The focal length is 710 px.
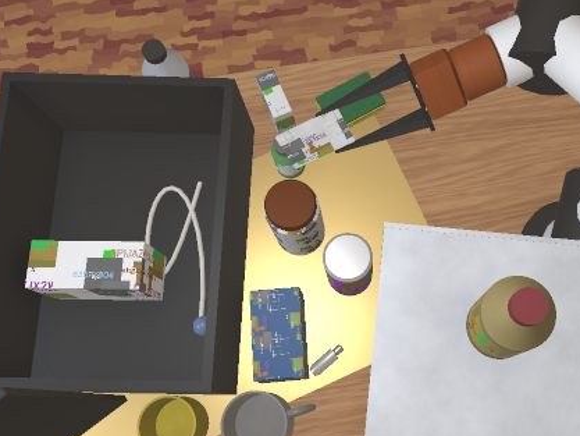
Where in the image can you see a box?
[276, 102]

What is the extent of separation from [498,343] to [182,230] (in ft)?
1.991

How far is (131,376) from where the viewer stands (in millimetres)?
1035

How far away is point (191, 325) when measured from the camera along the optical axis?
3.430 feet

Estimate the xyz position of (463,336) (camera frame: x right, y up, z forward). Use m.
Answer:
(0.168, -0.115, 0.672)

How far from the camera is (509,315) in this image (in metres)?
0.551

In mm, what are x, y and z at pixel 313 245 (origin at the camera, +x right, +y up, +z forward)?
(34, -40, 1022)

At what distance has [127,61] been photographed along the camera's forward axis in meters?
1.936

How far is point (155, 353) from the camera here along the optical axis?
1041 mm

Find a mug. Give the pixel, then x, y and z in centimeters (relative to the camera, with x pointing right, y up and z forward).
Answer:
(171,429), at (-16.1, -29.3, 100.9)

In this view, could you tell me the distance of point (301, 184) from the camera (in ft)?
3.039

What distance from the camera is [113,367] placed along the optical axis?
3.418 feet

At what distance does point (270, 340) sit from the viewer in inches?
37.52
